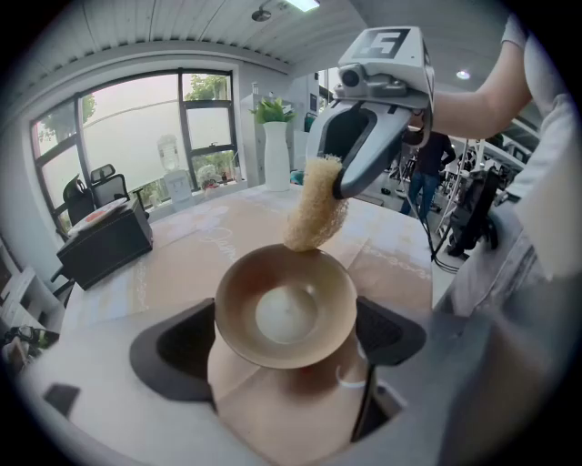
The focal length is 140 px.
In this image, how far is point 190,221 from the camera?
0.986 feet

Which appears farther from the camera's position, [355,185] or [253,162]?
[253,162]

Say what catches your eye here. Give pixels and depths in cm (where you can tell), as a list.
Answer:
- bowl [285,305]
- scrubber [315,205]: 10.6 cm

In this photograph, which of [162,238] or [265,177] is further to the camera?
[265,177]

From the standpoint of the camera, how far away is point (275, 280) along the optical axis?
144 mm

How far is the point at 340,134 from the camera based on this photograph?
0.115m

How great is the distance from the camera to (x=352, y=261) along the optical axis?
189 mm

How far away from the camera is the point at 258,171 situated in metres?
2.130

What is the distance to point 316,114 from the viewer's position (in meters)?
2.913

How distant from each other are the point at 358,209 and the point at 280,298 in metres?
0.310

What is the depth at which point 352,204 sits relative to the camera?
369 mm

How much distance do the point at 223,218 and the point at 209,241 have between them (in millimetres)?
89

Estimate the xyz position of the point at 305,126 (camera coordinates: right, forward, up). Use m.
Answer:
(0.370, 2.514, 2.297)

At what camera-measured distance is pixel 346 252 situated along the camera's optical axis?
0.673 feet

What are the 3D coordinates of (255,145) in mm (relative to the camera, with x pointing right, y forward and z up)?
(-496, 1895, 1358)

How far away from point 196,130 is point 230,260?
269.0cm

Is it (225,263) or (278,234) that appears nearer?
(225,263)

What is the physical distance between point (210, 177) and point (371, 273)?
8.342 feet
